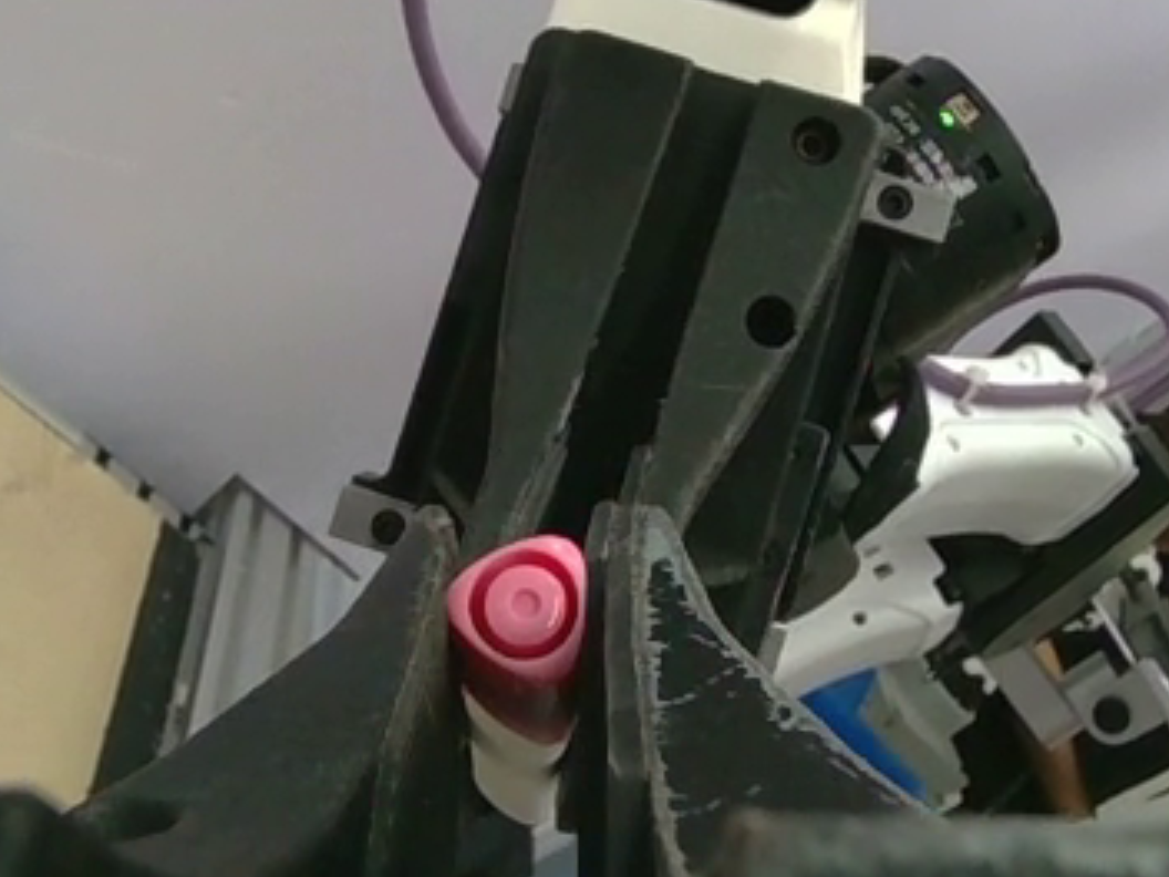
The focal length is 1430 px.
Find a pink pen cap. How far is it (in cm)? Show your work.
Pixel: (523, 589)
Endpoints: (516, 543), (516, 729)
Size in pixels = 729 - 543 = 186 px
True size ≈ 1.6 cm
Distance from the camera = focal length · true size / size in pixels = 1430 · 1.6 / 186 = 12.3 cm
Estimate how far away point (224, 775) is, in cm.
8.2
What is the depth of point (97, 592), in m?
0.665
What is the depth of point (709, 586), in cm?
21.9
